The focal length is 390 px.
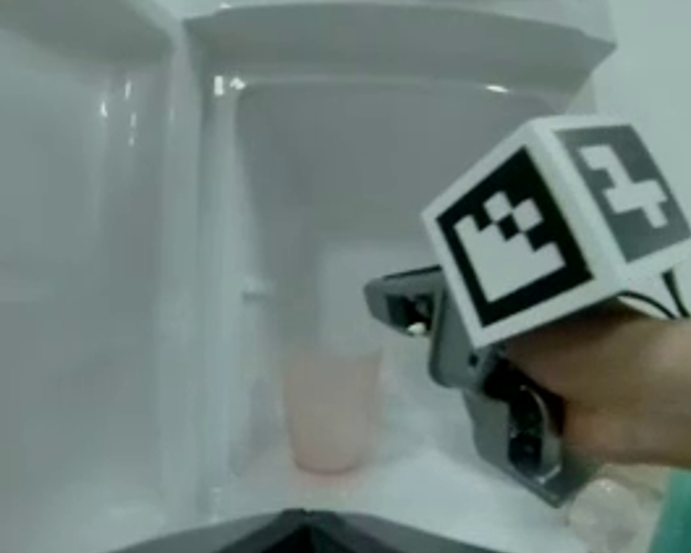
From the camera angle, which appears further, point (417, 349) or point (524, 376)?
point (417, 349)

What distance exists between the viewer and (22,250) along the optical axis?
165 millimetres

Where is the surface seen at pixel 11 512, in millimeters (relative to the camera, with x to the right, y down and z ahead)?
(-174, 121, 142)

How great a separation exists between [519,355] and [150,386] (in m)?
0.204

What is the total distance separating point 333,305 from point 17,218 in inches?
12.53

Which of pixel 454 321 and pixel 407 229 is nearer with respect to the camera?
pixel 454 321

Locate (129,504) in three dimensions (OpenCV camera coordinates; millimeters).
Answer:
(-139, 147, 208)

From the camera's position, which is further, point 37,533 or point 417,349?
point 417,349

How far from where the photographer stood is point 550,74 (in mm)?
264

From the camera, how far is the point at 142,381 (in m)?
0.216

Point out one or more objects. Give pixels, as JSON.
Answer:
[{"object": "cup", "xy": [331, 412]}]

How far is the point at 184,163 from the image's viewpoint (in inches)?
9.49

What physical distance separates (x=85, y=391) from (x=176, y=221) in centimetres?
11.9

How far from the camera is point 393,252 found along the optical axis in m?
0.432

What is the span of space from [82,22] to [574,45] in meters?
0.306

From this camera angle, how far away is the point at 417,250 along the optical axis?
431 millimetres

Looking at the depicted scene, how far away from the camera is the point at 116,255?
213mm

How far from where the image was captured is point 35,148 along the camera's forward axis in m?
0.169
